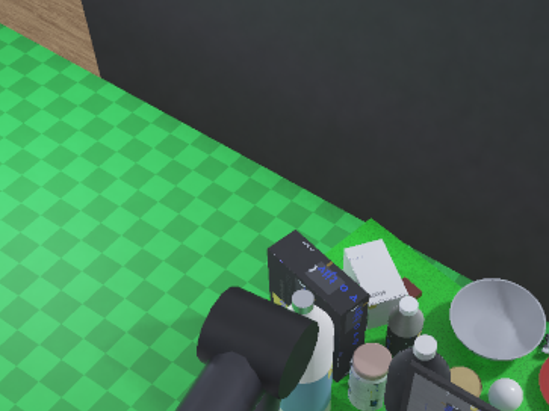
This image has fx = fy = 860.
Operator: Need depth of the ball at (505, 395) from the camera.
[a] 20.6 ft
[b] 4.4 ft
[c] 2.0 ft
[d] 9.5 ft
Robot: [b]
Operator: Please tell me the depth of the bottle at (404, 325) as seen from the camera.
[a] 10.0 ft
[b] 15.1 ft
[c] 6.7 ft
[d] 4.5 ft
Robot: [d]
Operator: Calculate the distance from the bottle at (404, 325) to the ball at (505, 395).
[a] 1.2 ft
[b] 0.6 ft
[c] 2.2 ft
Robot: [b]
